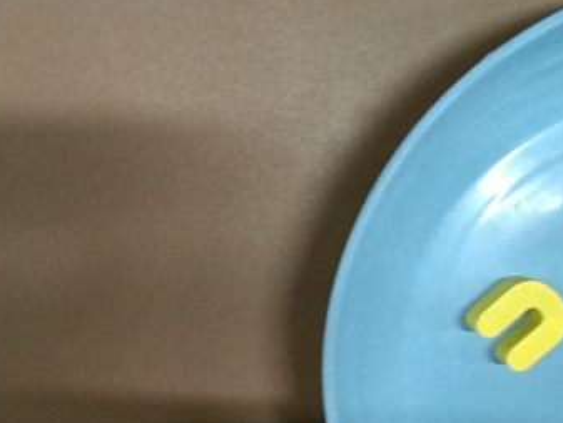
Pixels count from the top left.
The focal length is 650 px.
Q1. What's the z-distance of the spot at pixel (121, 52) from the camera? A rough figure will do. Write numbers in words.
A1. Eighteen centimetres

Q2. what is distance of the spot at pixel (69, 12) to the camera
A rough figure will do. Write numbers in words.
A2. Eighteen centimetres

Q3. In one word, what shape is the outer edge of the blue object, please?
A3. Curved

Q4. What's the 3D distance the spot at pixel (69, 12) to the yellow letter at (520, 321)? A rough figure will do. Write numbers in words.
A4. Sixteen centimetres

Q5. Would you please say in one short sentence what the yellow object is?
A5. It looks like a toy letter, such as an n or a U.

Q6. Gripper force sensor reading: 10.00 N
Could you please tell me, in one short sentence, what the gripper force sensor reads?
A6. The gripper force sensor reads 10.00 N.

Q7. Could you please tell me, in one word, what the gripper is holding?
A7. Nothing

